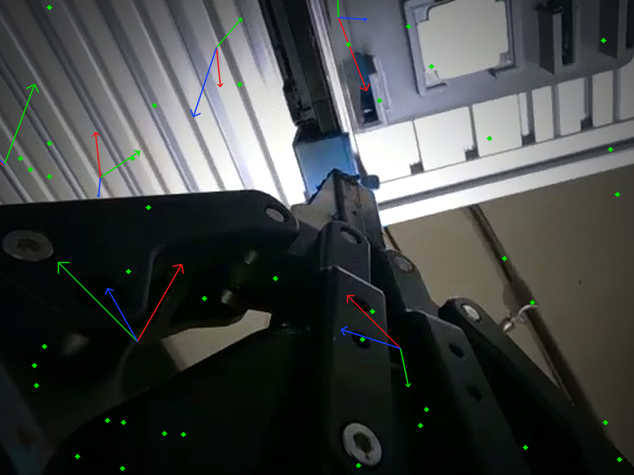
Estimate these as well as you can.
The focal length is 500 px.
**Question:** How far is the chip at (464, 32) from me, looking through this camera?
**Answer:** In this image, the depth of the chip at (464, 32) is roughly 0.285 m.

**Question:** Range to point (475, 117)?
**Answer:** From the look of it, point (475, 117) is 0.333 m from the camera.

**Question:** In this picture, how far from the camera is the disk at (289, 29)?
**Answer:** The disk at (289, 29) sits 0.159 m from the camera.

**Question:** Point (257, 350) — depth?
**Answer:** From the lens, point (257, 350) is about 0.083 m away.

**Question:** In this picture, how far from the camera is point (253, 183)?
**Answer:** Measured from the camera, point (253, 183) is 0.366 m away.

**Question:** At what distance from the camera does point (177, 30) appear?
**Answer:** Point (177, 30) appears at a camera distance of 0.306 m.

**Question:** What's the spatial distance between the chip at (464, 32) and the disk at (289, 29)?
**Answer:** The distance separating the chip at (464, 32) and the disk at (289, 29) is roughly 0.166 m.

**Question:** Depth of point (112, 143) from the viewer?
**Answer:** Seen from the camera, point (112, 143) lies at a depth of 0.350 m.

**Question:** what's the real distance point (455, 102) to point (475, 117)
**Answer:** Point (455, 102) and point (475, 117) sit about 0.025 m from each other.

